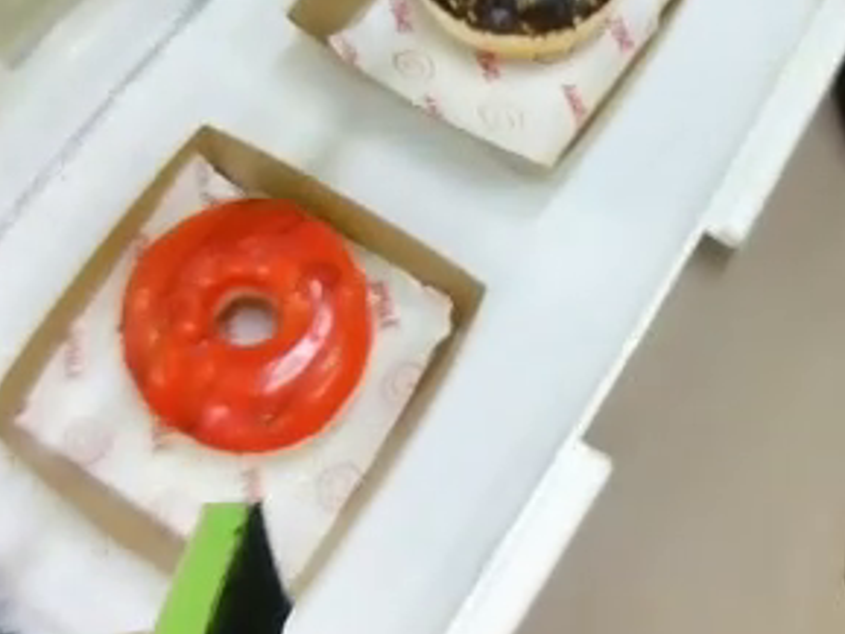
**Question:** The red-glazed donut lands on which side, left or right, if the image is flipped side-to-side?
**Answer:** Right.

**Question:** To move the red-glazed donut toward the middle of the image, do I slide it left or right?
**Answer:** Right.

